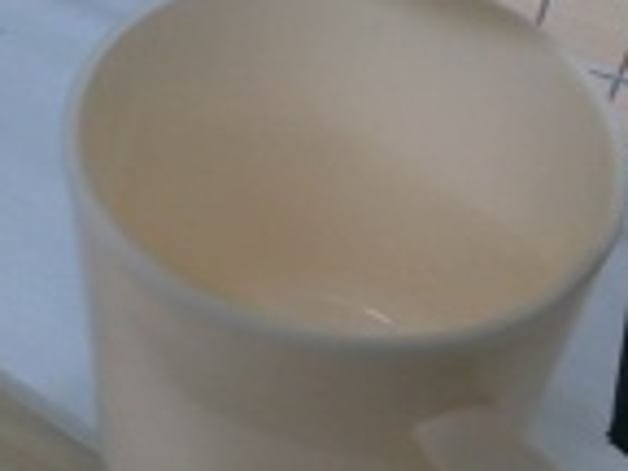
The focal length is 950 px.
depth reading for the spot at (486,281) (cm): 17.0
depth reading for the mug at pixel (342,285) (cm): 18.8
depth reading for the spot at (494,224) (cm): 16.6
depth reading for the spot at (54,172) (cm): 25.4
